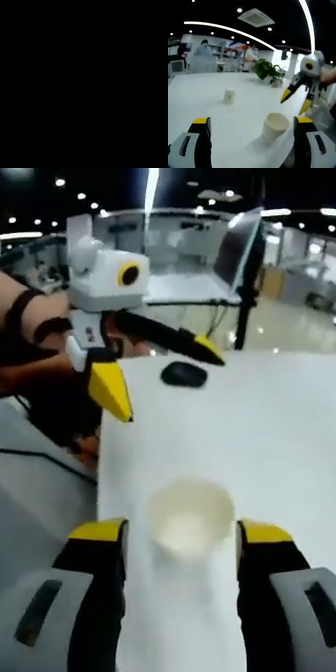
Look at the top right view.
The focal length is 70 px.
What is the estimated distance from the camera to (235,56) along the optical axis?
198.19 inches

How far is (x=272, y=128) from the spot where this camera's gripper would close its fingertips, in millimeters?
88

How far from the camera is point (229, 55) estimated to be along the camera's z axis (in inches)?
192.72

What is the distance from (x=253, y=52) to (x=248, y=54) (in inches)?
6.36

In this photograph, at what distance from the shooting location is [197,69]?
0.858 metres

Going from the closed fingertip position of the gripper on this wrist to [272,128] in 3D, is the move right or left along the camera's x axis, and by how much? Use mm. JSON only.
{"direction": "right", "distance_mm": 57}

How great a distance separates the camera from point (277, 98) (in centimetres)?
58.0

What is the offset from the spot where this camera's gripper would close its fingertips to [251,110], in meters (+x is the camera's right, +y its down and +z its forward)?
(0.005, 0.086, 0.251)

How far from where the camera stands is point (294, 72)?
4.552m

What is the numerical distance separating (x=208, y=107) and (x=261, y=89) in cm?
51.1

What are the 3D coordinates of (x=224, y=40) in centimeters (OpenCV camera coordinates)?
(-194.0, -311.5, 443.5)

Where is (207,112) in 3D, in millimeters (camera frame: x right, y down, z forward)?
(-204, 128, 280)

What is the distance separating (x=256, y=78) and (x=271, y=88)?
38.5 cm

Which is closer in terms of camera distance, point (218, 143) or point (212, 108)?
point (218, 143)

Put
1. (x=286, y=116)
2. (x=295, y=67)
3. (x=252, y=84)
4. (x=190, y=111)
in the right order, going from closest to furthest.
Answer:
(x=190, y=111) → (x=286, y=116) → (x=252, y=84) → (x=295, y=67)

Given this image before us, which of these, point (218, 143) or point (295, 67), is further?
point (295, 67)

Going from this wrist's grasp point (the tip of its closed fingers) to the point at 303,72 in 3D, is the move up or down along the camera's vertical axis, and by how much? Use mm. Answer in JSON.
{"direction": "up", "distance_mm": 92}

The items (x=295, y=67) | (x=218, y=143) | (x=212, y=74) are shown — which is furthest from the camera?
(x=295, y=67)

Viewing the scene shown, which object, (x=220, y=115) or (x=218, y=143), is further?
(x=220, y=115)

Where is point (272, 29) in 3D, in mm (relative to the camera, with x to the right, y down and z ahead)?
(1087, -2804, 2981)

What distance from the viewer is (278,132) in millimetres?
154

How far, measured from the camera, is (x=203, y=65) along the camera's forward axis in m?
0.918

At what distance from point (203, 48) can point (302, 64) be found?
243.2cm

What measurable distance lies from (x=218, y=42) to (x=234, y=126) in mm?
5452

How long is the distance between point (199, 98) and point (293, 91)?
1.536 ft

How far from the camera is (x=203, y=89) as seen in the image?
1.553ft

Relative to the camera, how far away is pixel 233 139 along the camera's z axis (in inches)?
7.51
